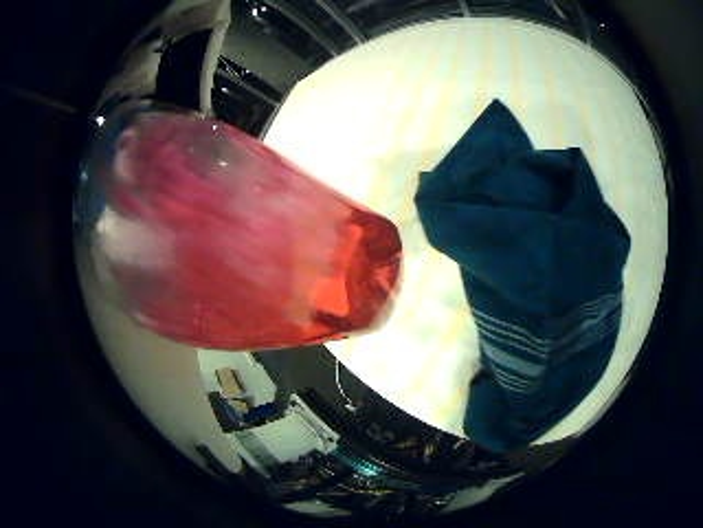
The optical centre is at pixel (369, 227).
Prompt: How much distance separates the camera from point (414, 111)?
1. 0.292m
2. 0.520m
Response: 1

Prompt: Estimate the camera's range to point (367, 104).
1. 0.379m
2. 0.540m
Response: 1

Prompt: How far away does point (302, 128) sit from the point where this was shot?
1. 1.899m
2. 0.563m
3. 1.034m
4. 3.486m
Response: 2

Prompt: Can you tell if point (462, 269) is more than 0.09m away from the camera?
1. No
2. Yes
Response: 2

